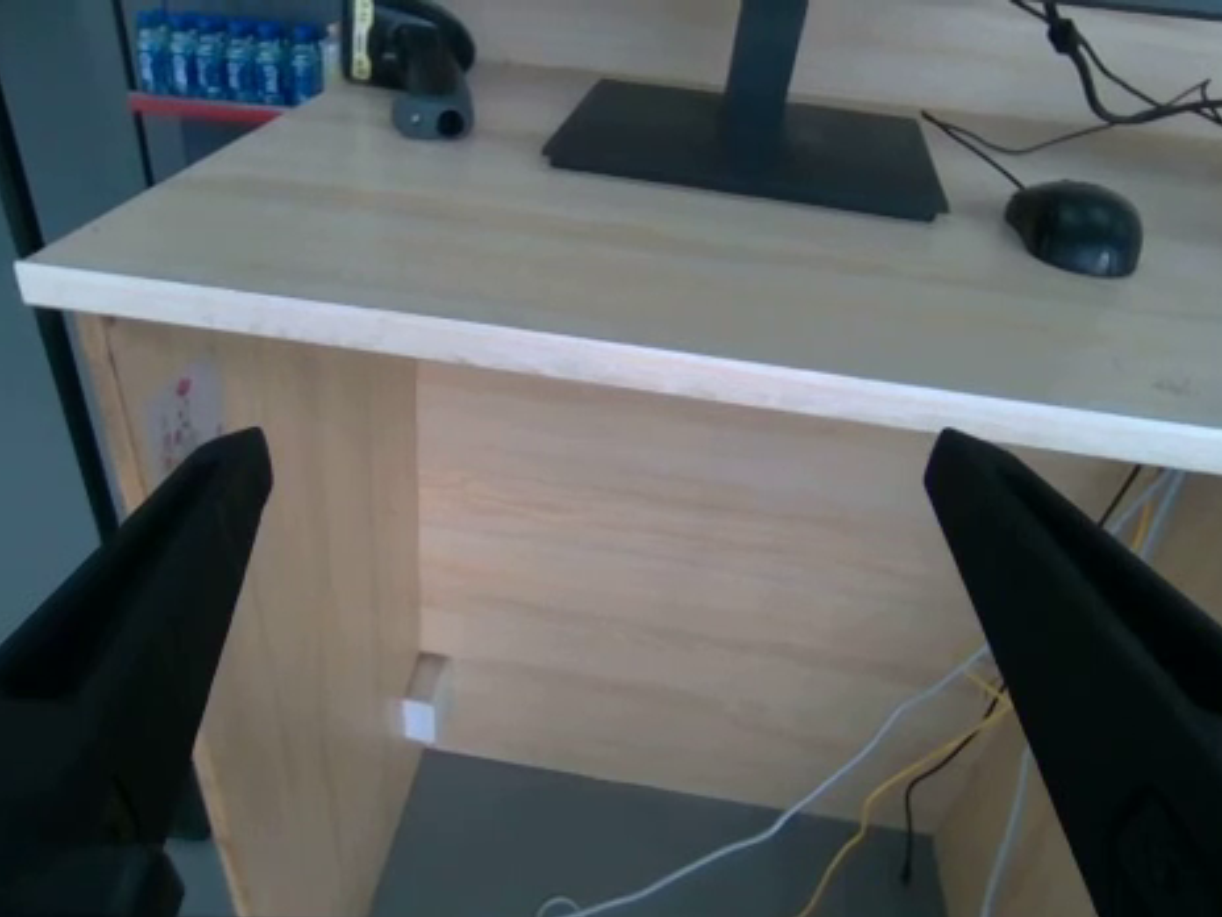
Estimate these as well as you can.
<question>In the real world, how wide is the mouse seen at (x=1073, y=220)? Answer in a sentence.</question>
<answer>It measures about 6.8 cm.</answer>
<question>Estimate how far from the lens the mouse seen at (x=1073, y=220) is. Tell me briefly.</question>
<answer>41.8 cm from the camera.</answer>
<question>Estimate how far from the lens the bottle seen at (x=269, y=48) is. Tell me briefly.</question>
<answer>Estimated at 132.3 cm.</answer>
